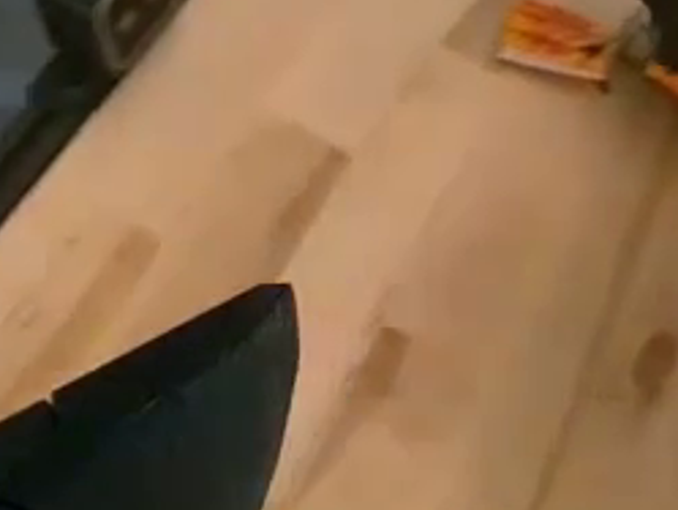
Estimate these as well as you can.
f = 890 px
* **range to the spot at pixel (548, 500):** 0.34 m
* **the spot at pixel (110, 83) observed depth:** 0.37 m
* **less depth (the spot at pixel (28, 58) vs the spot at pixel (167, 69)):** The spot at pixel (167, 69)
